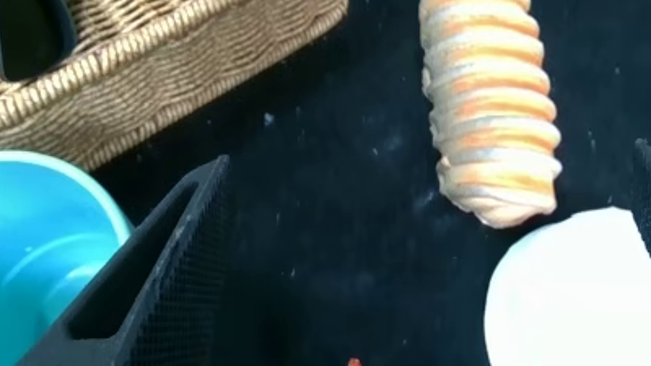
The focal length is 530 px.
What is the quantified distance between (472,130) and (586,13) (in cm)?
14.1

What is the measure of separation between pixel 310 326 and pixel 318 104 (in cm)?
11.2

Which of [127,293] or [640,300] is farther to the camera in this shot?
[640,300]

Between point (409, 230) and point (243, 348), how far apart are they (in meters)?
0.09

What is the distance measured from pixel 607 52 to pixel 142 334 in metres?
0.31

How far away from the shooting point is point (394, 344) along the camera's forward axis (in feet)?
0.78

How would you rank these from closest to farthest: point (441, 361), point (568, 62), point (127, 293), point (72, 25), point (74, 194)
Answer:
point (127, 293) < point (74, 194) < point (441, 361) < point (72, 25) < point (568, 62)

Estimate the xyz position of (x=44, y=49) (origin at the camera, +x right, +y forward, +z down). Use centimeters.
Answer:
(-12.8, 25.9, -6.2)

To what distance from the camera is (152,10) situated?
0.29 metres

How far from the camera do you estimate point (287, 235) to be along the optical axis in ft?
0.83

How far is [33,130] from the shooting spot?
0.21 meters

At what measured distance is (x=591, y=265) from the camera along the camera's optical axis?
0.796 ft

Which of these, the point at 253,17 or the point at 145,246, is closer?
the point at 145,246

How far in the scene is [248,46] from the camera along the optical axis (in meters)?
0.26

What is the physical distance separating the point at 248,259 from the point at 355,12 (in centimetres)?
15.0

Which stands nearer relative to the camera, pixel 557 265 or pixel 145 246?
pixel 145 246

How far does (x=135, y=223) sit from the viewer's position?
254 millimetres

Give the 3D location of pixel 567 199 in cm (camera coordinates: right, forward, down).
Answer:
(12.6, 26.1, 0.9)

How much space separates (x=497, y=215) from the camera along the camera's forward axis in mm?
233

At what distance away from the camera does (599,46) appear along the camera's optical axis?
29.6 cm

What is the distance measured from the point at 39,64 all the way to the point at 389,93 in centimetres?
16.8

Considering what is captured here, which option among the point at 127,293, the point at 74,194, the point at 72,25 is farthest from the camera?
the point at 72,25

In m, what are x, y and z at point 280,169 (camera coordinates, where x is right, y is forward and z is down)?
(-0.021, 0.265, -0.006)
